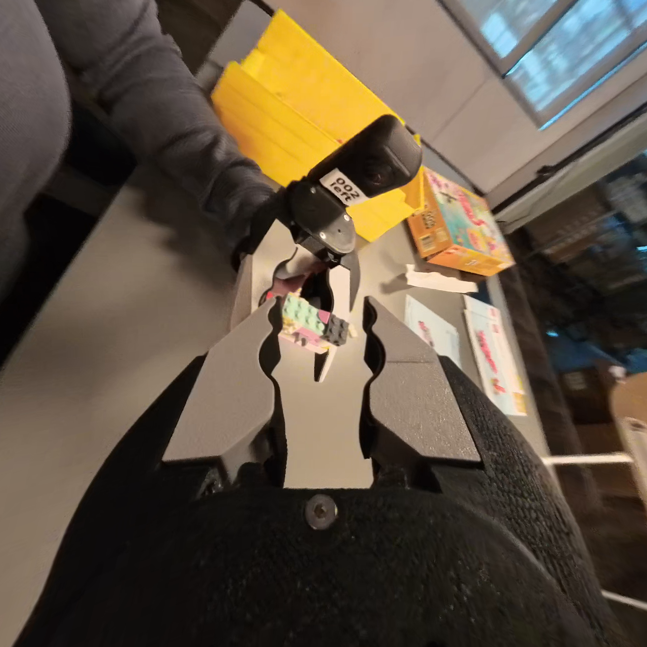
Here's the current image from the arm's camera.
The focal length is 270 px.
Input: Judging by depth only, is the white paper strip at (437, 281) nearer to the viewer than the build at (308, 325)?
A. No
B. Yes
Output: A. No
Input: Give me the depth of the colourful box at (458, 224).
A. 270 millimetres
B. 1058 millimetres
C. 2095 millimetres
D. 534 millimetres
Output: D. 534 millimetres
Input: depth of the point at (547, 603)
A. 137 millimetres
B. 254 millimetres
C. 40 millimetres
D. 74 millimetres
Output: C. 40 millimetres
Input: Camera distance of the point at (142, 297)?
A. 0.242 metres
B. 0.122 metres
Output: A. 0.242 metres
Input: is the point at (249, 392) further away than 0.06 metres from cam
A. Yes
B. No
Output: A. Yes
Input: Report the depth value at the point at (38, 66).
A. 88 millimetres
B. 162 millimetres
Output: B. 162 millimetres
